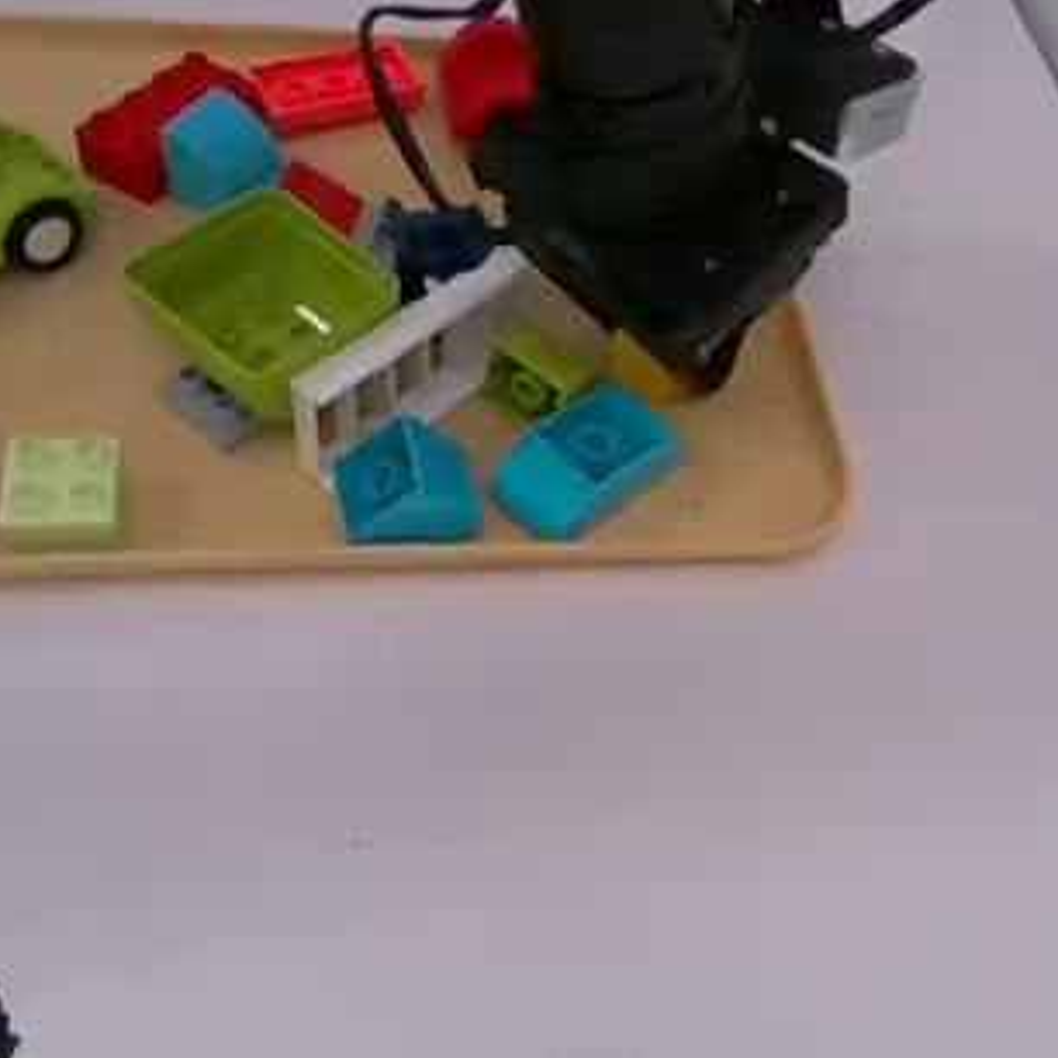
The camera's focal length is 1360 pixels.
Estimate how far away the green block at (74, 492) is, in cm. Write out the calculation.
Actual size ≈ 3.2 cm
Opposite edges: (1, 492), (119, 492)
Apparent size = 119 - 1 = 118 px
Distance = focal length * actual size / apparent size = 1360 * 3.2 / 118 = 36.9 cm
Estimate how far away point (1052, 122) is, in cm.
64.3
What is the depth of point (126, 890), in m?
0.352
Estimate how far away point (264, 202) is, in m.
0.444
